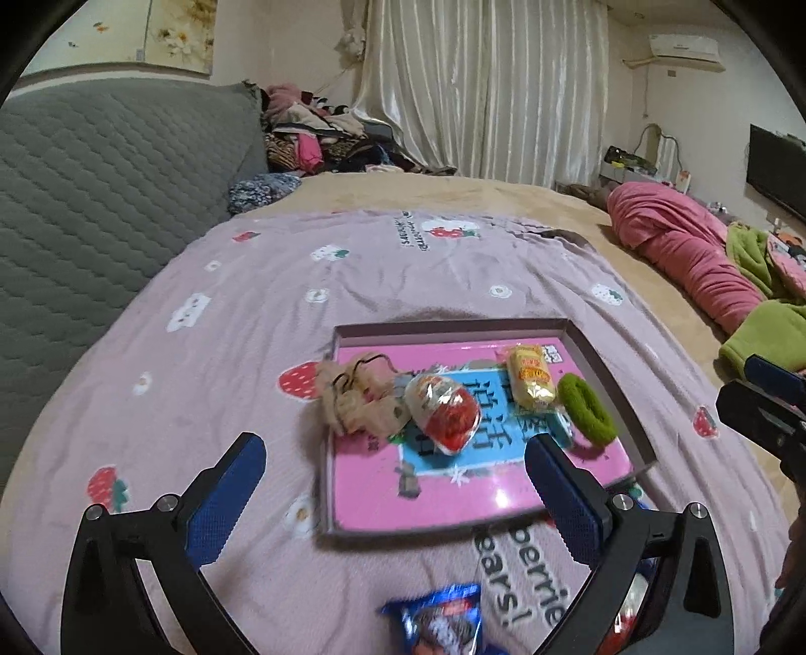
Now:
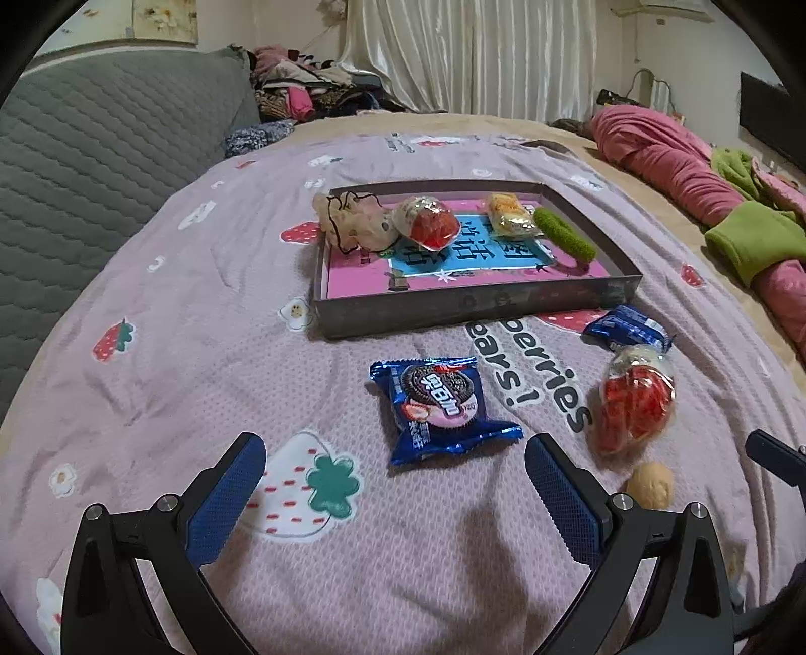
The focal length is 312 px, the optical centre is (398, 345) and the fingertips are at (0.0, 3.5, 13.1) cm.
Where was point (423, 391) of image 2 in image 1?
[431, 635]
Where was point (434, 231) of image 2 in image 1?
[452, 431]
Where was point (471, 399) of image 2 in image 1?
[471, 642]
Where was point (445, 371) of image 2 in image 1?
[451, 613]
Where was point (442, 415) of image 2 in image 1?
out of view
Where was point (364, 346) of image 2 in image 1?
[374, 561]
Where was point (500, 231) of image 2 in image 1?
[521, 407]
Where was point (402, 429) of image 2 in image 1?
out of view
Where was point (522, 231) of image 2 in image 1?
[544, 409]
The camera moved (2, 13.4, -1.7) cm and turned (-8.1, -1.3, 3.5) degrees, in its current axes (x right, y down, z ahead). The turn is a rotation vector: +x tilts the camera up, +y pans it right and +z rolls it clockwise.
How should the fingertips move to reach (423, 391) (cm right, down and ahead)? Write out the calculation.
In image 1: (431, 635)
Lens distortion: too large to triangulate
Depth ≈ 17.0 cm
Right of the camera = (x - centre x) * depth / focal length = (423 - 398) * 17.0 / 312 = 1.4 cm
Down from the camera = (y - centre y) * depth / focal length = (391 - 345) * 17.0 / 312 = 2.5 cm
From the fingertips = (right, down, depth) - fingertips = (1.4, 2.5, 17.0) - (0.0, 3.5, 13.1) = (1.4, -1.0, 3.9) cm
Between the fingers? no
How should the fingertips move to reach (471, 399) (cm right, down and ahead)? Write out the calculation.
In image 1: (471, 642)
Lens distortion: too large to triangulate
Depth ≈ 16.2 cm
Right of the camera = (x - centre x) * depth / focal length = (471 - 398) * 16.2 / 312 = 3.8 cm
Down from the camera = (y - centre y) * depth / focal length = (399 - 345) * 16.2 / 312 = 2.8 cm
From the fingertips = (right, down, depth) - fingertips = (3.8, 2.8, 16.2) - (0.0, 3.5, 13.1) = (3.8, -0.7, 3.1) cm
Between the fingers? no
